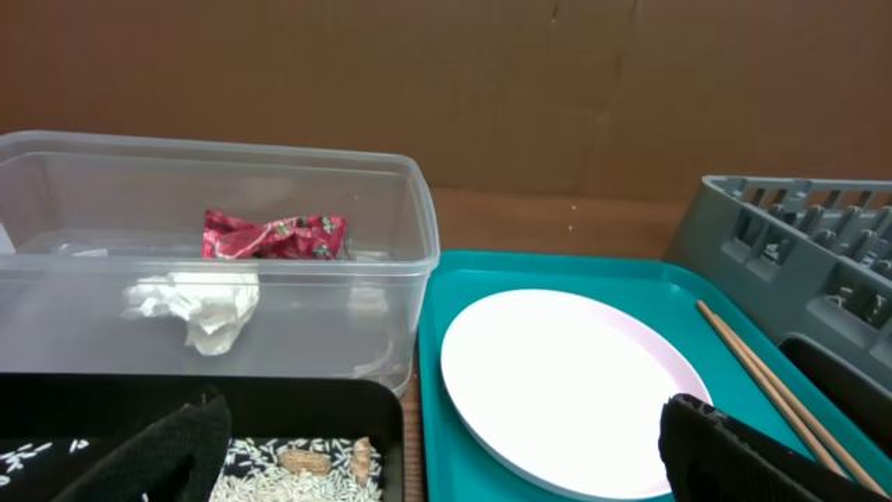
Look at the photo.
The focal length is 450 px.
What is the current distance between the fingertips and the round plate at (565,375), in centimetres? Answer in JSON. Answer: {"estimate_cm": 25.9}
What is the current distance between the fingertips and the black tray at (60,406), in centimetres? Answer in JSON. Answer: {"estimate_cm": 25.5}
